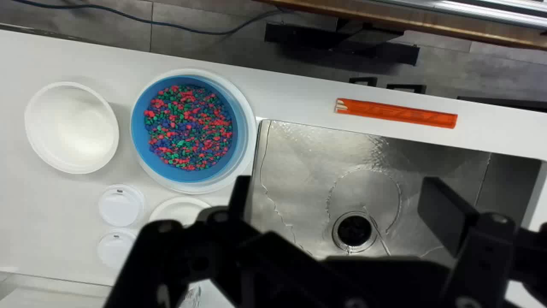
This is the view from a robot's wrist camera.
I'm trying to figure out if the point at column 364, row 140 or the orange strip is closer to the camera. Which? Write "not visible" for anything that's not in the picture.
orange strip
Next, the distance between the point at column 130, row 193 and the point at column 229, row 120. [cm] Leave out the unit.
25
